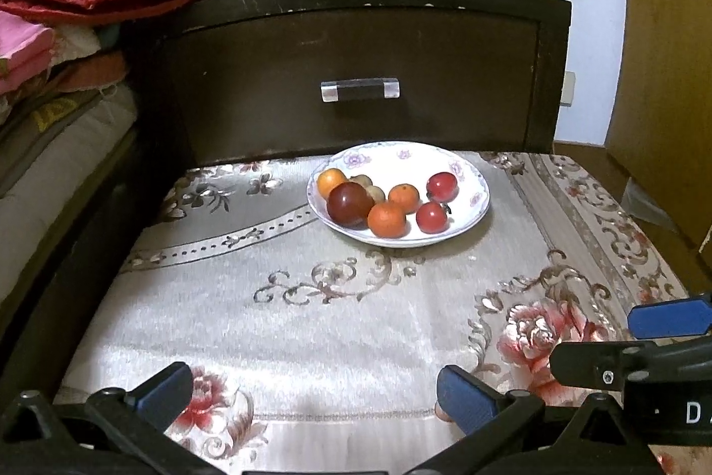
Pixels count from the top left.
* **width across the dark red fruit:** 3.9 cm
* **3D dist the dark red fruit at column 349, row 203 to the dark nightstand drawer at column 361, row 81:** 17.2 cm
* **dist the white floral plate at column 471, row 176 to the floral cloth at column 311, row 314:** 22.2 cm
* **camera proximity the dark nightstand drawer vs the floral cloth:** the floral cloth
